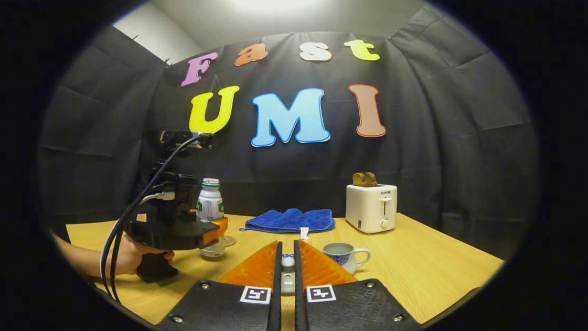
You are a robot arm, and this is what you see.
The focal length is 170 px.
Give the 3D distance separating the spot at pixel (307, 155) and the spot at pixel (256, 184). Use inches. Roughly 10.7 in in a straight line.
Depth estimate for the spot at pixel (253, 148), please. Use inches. Looks like 29.5 in.
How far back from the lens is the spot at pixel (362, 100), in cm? That's 73.4 cm.
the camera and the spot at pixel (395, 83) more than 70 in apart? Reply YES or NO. NO
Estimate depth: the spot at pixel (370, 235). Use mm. Somewhere near 430 mm.
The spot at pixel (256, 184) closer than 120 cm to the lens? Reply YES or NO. YES
